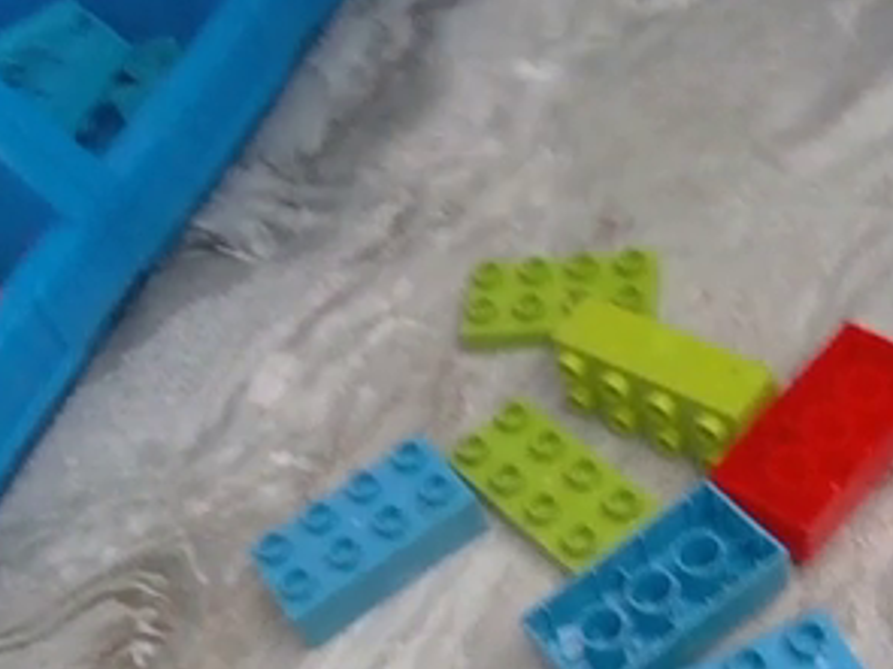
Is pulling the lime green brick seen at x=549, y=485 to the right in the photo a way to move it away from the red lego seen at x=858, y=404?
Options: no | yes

no

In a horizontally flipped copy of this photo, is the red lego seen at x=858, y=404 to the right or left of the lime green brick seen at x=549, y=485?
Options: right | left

left

